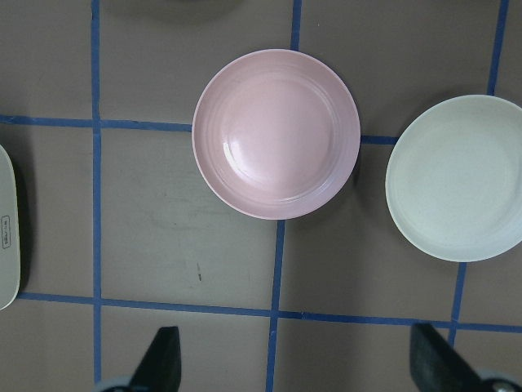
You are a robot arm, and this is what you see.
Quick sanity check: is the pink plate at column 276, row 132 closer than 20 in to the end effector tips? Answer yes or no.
yes

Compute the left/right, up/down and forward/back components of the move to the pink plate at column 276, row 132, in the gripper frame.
0.1 in right, 4.1 in up, 12.9 in forward

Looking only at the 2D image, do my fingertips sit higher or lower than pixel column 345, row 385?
higher

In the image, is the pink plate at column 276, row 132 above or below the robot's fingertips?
above

